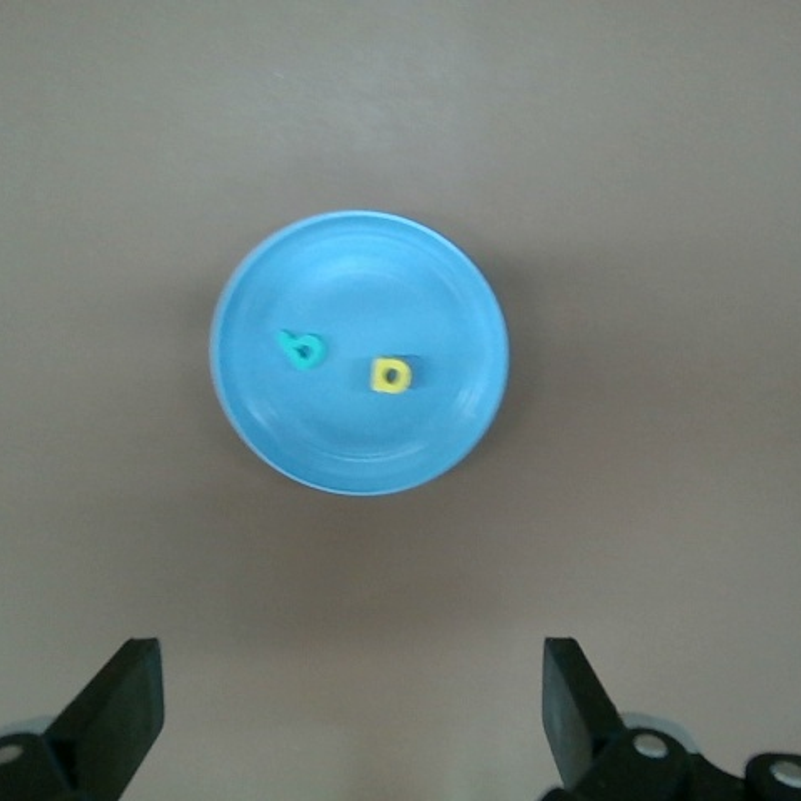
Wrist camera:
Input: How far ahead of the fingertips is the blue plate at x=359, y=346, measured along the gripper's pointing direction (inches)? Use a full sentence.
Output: In the pointing direction, the distance still to close between the jaws and the blue plate at x=359, y=346 is 11.7in.
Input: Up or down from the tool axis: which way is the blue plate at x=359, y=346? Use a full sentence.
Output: In gripper coordinates, pointing straight at the blue plate at x=359, y=346 requires the gripper to move up.
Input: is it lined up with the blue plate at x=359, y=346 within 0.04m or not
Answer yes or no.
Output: No
